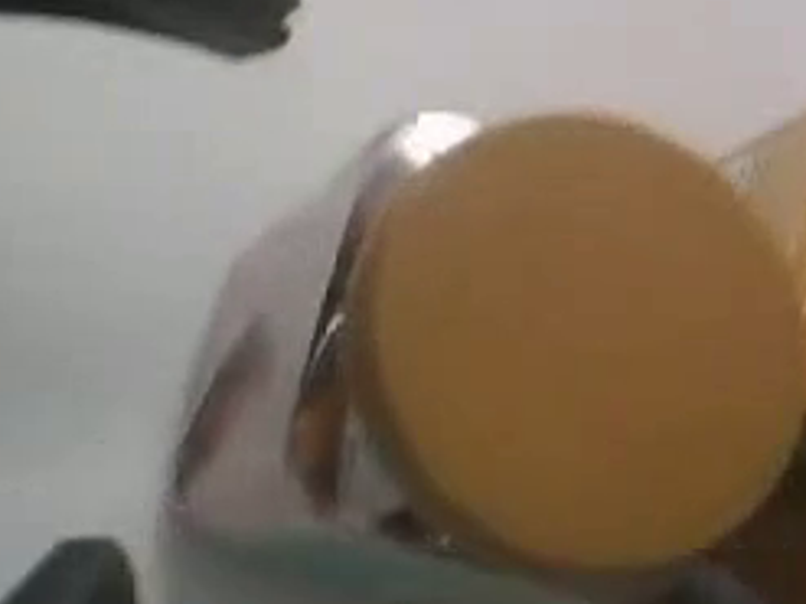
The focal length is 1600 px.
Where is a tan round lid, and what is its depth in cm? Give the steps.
Location: (572, 298)
Edge pixels: (575, 115), (575, 569)
Apparent span = 569 − 115 = 454 px
True span ≈ 8.7 cm
Distance = focal length × true span / apparent span = 1600 × 8.7 / 454 = 30.7 cm
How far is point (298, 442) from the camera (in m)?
0.320
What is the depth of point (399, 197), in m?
0.305
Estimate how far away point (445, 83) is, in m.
0.494
